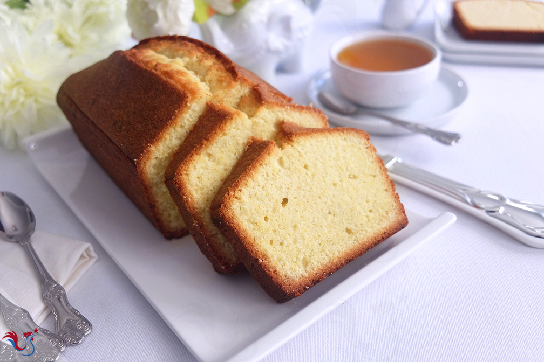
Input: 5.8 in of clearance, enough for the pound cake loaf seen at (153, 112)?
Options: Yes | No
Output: Yes
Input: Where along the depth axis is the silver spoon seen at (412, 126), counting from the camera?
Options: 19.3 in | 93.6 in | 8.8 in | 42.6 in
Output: 19.3 in
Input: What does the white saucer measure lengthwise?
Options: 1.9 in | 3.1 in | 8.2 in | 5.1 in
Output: 5.1 in
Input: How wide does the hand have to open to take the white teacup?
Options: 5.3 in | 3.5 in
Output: 3.5 in
